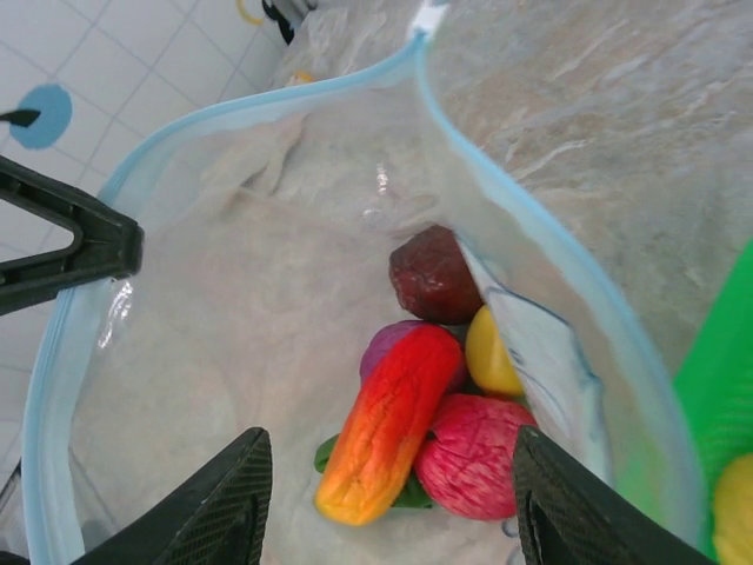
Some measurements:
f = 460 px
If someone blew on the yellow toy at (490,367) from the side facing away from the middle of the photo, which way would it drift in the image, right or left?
Left
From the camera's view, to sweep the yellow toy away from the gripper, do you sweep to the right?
Yes
